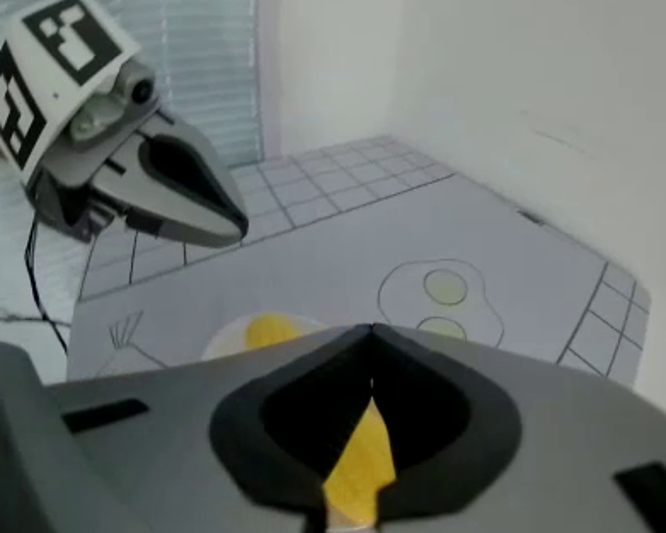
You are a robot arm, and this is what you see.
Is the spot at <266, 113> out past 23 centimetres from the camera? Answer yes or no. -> yes
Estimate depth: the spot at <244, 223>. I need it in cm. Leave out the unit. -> 17.9
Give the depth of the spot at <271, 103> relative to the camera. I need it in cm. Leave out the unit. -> 39.0
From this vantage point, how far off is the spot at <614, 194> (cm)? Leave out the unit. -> 20.8
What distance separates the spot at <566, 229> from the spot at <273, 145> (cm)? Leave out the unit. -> 52.2
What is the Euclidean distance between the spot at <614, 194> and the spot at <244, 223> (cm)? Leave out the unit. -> 42.9
